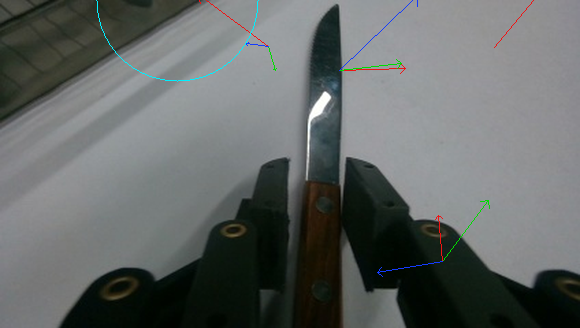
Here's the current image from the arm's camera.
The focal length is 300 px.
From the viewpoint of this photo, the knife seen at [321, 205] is 9.3 cm away.
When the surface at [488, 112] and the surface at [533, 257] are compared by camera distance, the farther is the surface at [488, 112].
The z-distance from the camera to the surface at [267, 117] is 12.7 cm.
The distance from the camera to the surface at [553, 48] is 16.2 cm.
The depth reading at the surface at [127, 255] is 9.9 cm.
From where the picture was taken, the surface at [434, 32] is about 16.0 cm away.
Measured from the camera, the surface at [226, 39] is 14.5 cm away.
